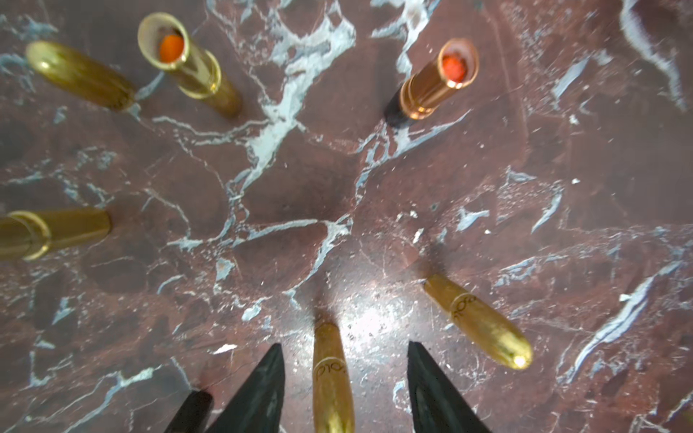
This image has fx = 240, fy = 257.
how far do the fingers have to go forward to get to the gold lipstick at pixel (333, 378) Roughly 0.9 cm.
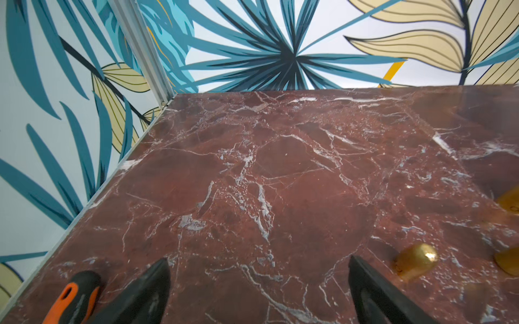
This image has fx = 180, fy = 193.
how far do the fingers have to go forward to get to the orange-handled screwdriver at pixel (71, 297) Roughly 2.0 cm.
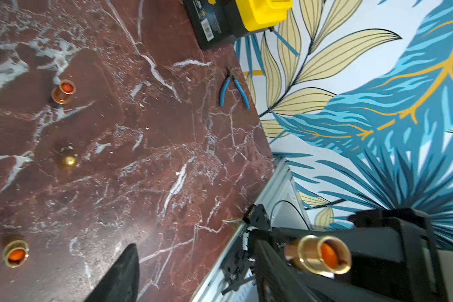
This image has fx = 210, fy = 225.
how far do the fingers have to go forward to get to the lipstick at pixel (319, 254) Roughly 0.9 cm.
